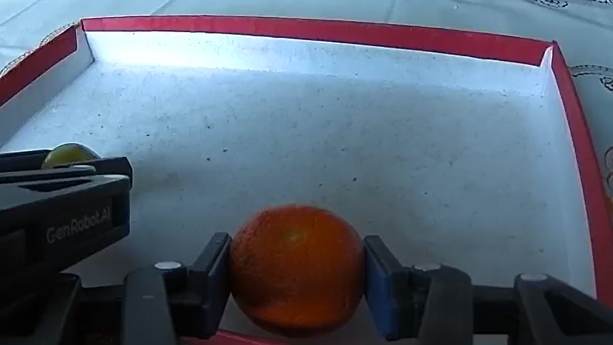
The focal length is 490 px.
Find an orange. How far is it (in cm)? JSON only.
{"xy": [297, 262], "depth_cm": 11.9}
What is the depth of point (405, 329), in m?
0.096
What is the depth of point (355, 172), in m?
0.222
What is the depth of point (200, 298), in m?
0.099
